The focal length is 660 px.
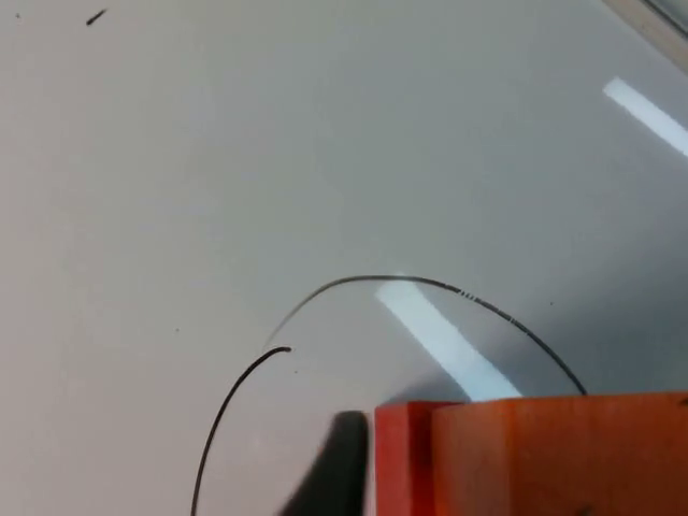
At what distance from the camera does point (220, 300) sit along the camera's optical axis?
206 millimetres

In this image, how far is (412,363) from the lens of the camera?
20.8 cm

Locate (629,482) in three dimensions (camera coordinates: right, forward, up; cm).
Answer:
(4.4, 10.4, -3.3)

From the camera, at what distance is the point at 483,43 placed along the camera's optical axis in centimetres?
24.0

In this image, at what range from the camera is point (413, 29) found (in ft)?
0.781

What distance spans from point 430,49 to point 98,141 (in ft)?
0.388

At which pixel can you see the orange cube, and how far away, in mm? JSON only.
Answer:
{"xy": [538, 457], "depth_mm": 104}

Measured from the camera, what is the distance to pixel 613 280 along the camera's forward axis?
0.729 ft

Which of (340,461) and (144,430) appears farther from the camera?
(144,430)

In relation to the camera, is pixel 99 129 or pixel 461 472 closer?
pixel 461 472

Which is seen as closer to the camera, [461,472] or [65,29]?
[461,472]

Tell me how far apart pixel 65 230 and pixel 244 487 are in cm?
9.6

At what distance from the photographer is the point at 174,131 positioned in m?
0.219

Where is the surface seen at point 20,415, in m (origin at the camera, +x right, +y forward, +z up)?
(-0.094, 0.193, -0.042)

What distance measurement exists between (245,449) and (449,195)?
4.16 inches

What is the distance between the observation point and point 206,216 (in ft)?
0.698

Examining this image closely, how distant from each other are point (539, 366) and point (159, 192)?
0.134 metres

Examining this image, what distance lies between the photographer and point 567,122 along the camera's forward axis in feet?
0.772
